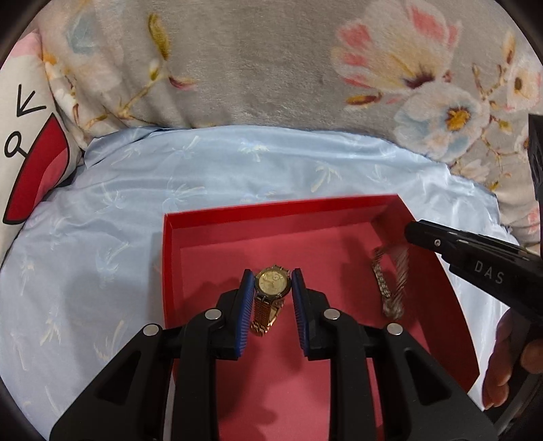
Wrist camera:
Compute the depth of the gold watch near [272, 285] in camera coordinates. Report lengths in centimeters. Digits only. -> 11
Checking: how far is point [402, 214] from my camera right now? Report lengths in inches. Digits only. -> 8
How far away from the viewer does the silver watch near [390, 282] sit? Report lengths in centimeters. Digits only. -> 19
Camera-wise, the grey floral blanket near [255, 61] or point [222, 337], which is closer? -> point [222, 337]
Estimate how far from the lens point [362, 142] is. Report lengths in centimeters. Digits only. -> 29
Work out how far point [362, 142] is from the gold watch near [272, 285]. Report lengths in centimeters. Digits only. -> 28
